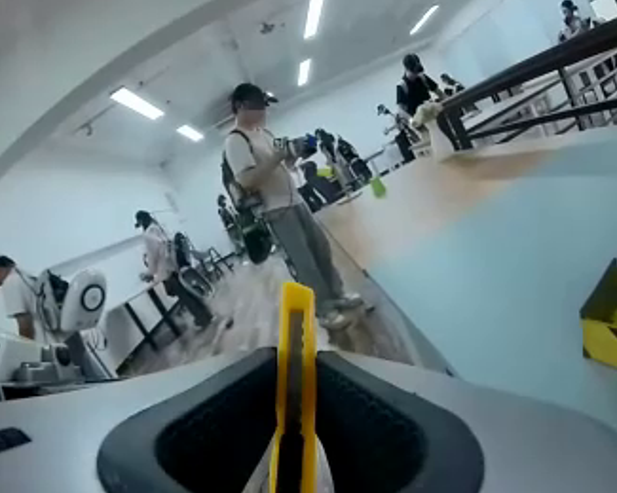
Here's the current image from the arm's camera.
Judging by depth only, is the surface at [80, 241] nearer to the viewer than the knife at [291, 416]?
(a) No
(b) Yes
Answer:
a
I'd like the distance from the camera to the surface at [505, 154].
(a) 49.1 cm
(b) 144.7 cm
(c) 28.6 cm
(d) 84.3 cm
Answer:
d
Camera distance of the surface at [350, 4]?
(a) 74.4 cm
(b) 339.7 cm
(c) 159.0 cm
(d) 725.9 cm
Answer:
b
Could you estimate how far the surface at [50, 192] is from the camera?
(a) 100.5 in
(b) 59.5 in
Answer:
a
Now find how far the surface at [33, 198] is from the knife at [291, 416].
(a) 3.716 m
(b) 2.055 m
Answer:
a
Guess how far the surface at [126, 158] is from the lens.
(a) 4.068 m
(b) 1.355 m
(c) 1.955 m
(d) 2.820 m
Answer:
a
